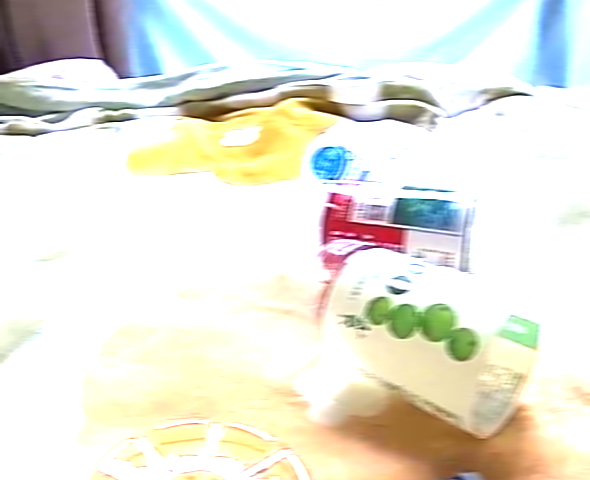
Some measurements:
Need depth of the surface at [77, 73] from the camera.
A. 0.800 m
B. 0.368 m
A. 0.800 m
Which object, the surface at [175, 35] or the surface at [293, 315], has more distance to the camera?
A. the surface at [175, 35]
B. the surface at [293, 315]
A. the surface at [175, 35]
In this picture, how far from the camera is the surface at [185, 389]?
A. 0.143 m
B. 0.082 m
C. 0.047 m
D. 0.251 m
D. 0.251 m
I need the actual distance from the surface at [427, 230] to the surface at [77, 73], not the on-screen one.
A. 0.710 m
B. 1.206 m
A. 0.710 m
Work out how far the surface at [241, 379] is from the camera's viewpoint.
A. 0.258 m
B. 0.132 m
A. 0.258 m
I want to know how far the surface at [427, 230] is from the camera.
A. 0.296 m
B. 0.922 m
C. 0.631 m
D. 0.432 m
A. 0.296 m
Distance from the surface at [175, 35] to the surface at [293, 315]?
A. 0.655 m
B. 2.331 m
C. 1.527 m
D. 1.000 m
D. 1.000 m
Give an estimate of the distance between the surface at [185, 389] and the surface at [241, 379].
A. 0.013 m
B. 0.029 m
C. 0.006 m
B. 0.029 m
